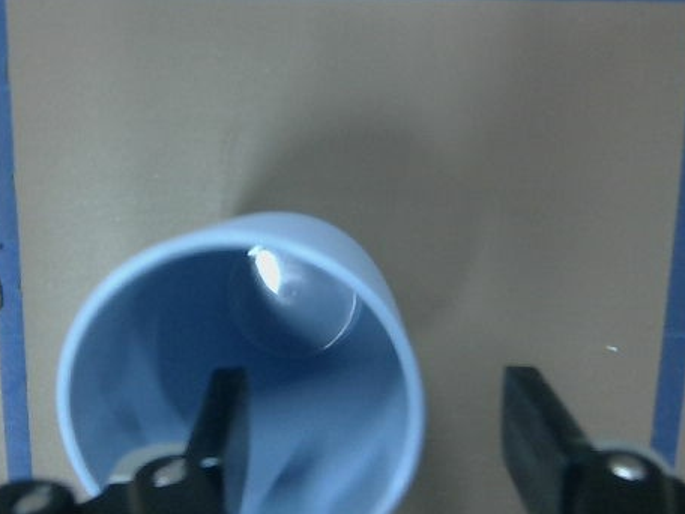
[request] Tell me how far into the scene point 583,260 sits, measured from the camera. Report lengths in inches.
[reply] 9.8 in
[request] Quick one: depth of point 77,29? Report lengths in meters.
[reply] 0.241 m
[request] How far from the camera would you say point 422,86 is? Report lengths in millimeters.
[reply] 240 mm
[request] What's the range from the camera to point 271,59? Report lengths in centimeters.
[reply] 24.0 cm
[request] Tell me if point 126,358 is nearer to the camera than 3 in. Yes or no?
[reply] No
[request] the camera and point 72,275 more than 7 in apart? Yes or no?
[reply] Yes
